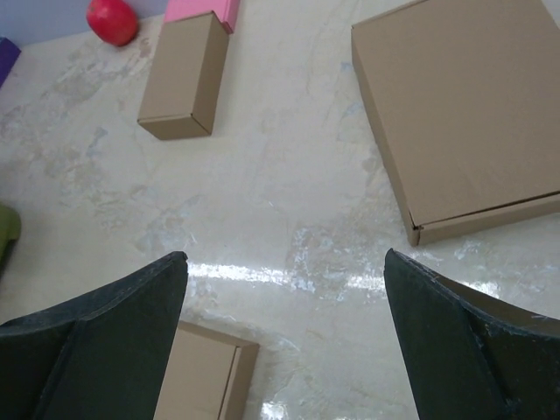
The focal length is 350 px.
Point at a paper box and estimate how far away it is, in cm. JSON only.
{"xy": [178, 108], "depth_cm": 46.4}
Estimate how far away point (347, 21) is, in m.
0.49
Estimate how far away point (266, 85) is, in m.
0.50
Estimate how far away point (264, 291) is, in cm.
40.1
